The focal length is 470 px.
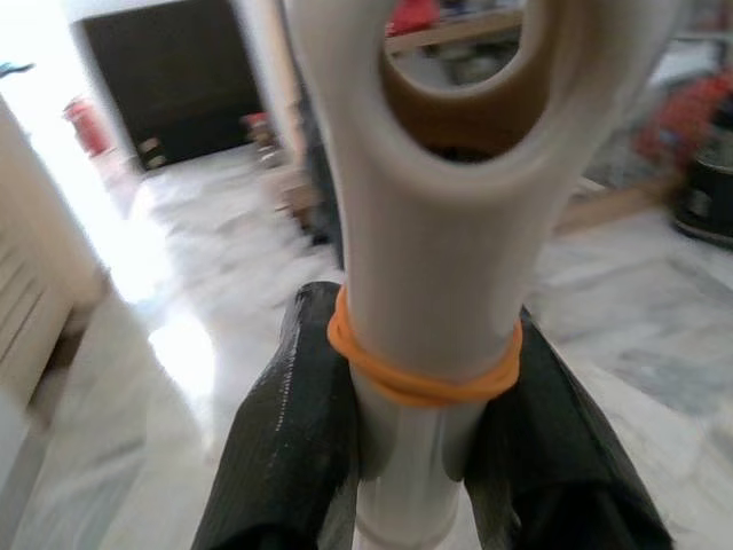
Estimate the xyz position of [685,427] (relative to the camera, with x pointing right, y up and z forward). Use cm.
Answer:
(60.1, -29.8, 89.0)

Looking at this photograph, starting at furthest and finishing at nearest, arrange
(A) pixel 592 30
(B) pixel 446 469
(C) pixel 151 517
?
(C) pixel 151 517, (B) pixel 446 469, (A) pixel 592 30

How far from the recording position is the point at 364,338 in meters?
0.059

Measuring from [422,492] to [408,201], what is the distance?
52 millimetres

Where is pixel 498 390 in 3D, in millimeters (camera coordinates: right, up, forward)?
(17, -16, 62)

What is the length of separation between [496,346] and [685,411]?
1.078 m

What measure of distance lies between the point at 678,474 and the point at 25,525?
1.241 meters

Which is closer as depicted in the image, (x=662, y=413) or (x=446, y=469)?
(x=446, y=469)

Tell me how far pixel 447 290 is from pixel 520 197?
0.016m

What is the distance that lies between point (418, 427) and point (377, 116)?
0.134 ft

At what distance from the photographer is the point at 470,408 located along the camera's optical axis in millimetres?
63

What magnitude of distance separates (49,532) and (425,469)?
3.753ft

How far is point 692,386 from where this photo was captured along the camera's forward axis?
956mm

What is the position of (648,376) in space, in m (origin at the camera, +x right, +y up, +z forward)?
(0.593, -0.222, 0.993)

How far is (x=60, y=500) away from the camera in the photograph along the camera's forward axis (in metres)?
0.961

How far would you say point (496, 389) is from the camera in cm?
6.1

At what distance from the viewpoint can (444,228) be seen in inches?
2.24

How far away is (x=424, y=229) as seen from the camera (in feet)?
0.188

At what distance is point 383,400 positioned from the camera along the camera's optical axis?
62 mm

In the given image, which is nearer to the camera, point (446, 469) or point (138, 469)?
point (446, 469)

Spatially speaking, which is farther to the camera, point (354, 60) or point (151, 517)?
point (151, 517)

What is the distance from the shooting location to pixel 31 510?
95.0 centimetres

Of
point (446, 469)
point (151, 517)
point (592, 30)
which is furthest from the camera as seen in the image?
point (151, 517)
